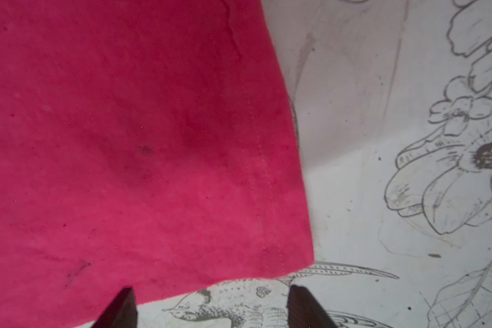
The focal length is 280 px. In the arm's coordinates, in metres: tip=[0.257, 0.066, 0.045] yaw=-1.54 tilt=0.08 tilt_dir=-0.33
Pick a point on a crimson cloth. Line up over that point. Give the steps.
Crimson cloth: at (58, 145)
Spot straight below the gripper: (214, 229)
Gap right in the picture ~ -0.062 m
Gap up in the picture ~ 0.041 m
Picture right, in the arm's axes = (cos(yaw), sin(yaw)) = (cos(-1.54), sin(-1.54)) = (0.031, -1.000)
Picture up, in the arm's axes = (-sin(yaw), cos(yaw)) = (1.000, 0.031)
Move = gap right * picture right + gap up * picture up = -0.062 * (0.031, -1.000) + 0.041 * (1.000, 0.031) = (0.039, 0.063) m
Target = tip + move = (0.257, 0.066) + (0.039, 0.063) = (0.296, 0.129) m
Length of the move = sqrt(0.039**2 + 0.063**2) = 0.074 m
Already lined up (within 0.02 m)? 0.074 >= 0.02, so no
